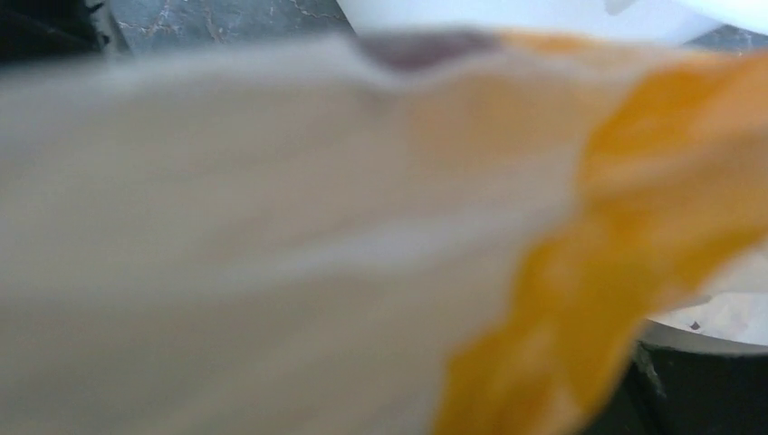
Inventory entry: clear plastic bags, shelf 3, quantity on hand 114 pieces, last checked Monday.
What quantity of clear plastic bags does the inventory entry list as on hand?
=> 114 pieces
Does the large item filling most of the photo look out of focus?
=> Yes, it looks blurry.
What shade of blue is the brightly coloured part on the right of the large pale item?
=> It's orange-yellow, not blue.
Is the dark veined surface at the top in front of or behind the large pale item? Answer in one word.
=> Behind
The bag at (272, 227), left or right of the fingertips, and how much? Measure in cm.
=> 5.2 to the left
